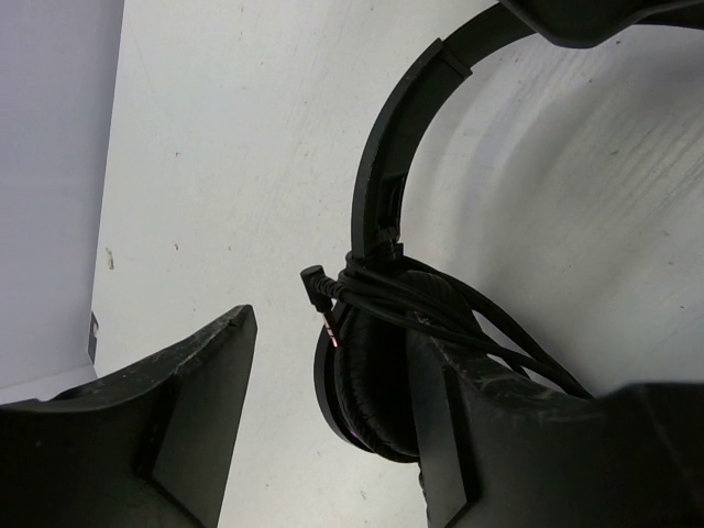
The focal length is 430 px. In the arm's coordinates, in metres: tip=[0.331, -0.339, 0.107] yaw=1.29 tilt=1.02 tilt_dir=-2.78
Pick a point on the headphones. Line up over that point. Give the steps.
Headphones: pixel (389, 296)
Going straight down, the gripper lands at: (357, 310)
Gap right in the picture ≈ 0.014 m
Gap up in the picture ≈ 0.006 m
Picture right, in the arm's axes = (cos(yaw), sin(yaw)) = (cos(1.29), sin(1.29)) = (0.277, 0.961)
Picture up, in the arm's axes = (-sin(yaw), cos(yaw)) = (-0.961, 0.277)
Move = gap right * picture right + gap up * picture up = 0.014 * (0.277, 0.961) + 0.006 * (-0.961, 0.277) = (-0.002, 0.015) m
Target = tip + move = (0.331, -0.339) + (-0.002, 0.015) = (0.329, -0.324) m
Distance to move = sqrt((-0.002)^2 + 0.015^2) = 0.015 m
Lined up already (within 0.02 m)? 0.015 < 0.02, so yes
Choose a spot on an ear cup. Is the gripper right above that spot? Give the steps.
Ear cup: pixel (372, 389)
Going straight down, the gripper lands at: (357, 310)
Gap right in the picture ≈ 0.009 m
Gap up in the picture ≈ -0.029 m
Picture right, in the arm's axes = (cos(yaw), sin(yaw)) = (cos(1.29), sin(1.29)) = (0.277, 0.961)
Picture up, in the arm's axes = (-sin(yaw), cos(yaw)) = (-0.961, 0.277)
Move = gap right * picture right + gap up * picture up = 0.009 * (0.277, 0.961) + (-0.029) * (-0.961, 0.277) = (0.030, 0.001) m
Target = tip + move = (0.331, -0.339) + (0.030, 0.001) = (0.361, -0.338) m
Distance to move = sqrt(0.030^2 + 0.001^2) = 0.030 m
Lined up (within 0.02 m)? 0.030 >= 0.02, so no
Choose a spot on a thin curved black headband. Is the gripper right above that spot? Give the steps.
Thin curved black headband: pixel (429, 83)
Going straight down, the gripper lands at: (357, 310)
Gap right in the picture ≈ 0.023 m
Gap up in the picture ≈ 0.078 m
Picture right, in the arm's axes = (cos(yaw), sin(yaw)) = (cos(1.29), sin(1.29)) = (0.277, 0.961)
Picture up, in the arm's axes = (-sin(yaw), cos(yaw)) = (-0.961, 0.277)
Move = gap right * picture right + gap up * picture up = 0.023 * (0.277, 0.961) + 0.078 * (-0.961, 0.277) = (-0.069, 0.044) m
Target = tip + move = (0.331, -0.339) + (-0.069, 0.044) = (0.262, -0.295) m
Distance to move = sqrt((-0.069)^2 + 0.044^2) = 0.082 m
Lined up (within 0.02 m)? 0.082 >= 0.02, so no
